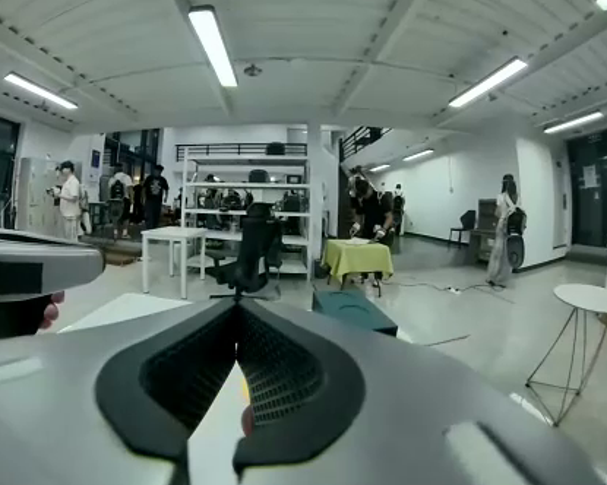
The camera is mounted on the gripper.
Input: Find the distance between point (375, 288) and the camera.
Output: 3.20m.
Input: Camera-wise, point (357, 249) or the teal container at (353, 311), which is closer?
Output: The teal container at (353, 311).
Input: Between the teal container at (353, 311) and point (353, 85), what's the distance?
Output: 3.09m.
Input: How much distance separates the camera from point (123, 282)?
Output: 2.34m.
